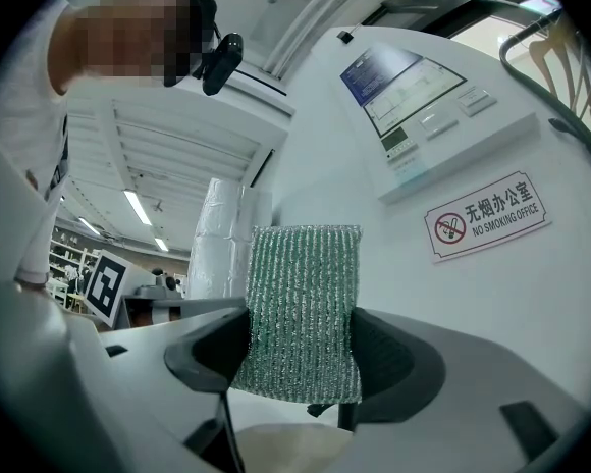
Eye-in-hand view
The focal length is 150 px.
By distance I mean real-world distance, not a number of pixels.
Straight-line distance, point (322, 351) to point (302, 237): 0.070 metres.
Straight-line distance, point (333, 135) to point (399, 306): 0.713 metres.
Straight-line distance, point (268, 168) to point (342, 310): 1.523 metres.
The picture puts point (342, 310) at a depth of 0.081 metres.
The distance between the lens and point (333, 135) is 0.622 metres.
